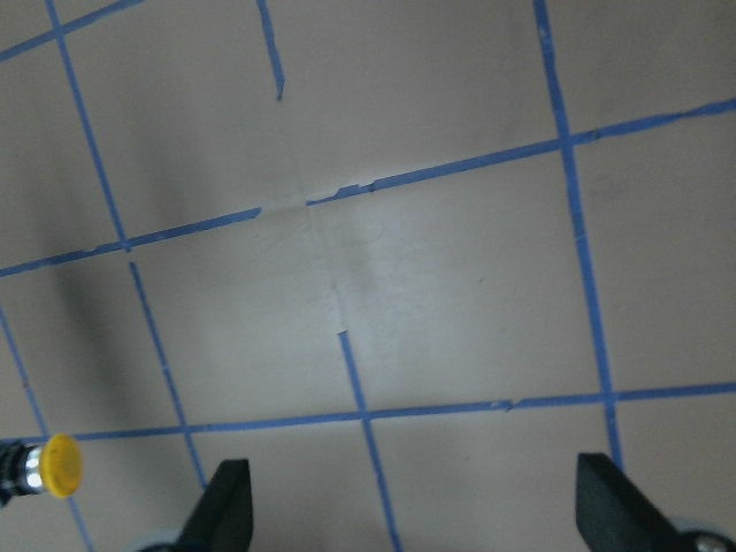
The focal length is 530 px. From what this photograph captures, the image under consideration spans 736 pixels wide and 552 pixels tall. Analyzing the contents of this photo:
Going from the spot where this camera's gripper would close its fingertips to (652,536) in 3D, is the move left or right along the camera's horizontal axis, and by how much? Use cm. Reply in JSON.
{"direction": "right", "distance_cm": 4.6}

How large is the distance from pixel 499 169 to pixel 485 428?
26.3cm

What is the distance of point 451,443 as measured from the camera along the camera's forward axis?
56.8 cm

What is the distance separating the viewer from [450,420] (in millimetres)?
561

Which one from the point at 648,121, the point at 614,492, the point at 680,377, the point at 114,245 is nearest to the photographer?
the point at 614,492

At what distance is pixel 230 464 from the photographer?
142mm

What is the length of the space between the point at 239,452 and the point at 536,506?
348 mm

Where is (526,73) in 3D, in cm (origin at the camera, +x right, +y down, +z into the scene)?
(13.4, -17.5, 45.6)

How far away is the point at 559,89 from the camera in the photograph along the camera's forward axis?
0.452 meters

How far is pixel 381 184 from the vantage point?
1.703 feet

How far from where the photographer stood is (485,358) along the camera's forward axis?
1.749 ft

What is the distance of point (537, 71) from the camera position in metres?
0.453

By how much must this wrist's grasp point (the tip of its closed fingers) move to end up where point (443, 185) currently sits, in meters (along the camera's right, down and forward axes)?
(0.057, -0.144, 0.342)

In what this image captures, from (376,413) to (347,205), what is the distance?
228mm

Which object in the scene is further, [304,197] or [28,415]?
[28,415]

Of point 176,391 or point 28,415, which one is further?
point 28,415

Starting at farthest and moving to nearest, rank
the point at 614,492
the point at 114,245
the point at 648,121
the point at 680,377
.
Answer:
the point at 114,245, the point at 680,377, the point at 648,121, the point at 614,492

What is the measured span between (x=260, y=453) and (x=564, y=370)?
36.6 centimetres

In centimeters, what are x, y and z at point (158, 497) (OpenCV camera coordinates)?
(-28.4, 29.5, 71.7)

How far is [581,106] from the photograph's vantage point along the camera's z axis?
0.451m

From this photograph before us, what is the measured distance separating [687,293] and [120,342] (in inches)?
24.65

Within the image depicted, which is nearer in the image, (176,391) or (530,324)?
(530,324)

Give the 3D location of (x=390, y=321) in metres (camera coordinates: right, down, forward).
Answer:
(0.022, 0.045, 0.553)

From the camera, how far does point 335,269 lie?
21.89 inches

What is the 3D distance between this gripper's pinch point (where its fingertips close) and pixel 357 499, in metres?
0.503

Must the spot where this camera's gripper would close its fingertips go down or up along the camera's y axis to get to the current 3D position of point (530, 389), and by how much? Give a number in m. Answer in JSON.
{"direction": "down", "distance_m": 0.052}

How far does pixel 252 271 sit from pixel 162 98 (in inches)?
8.10
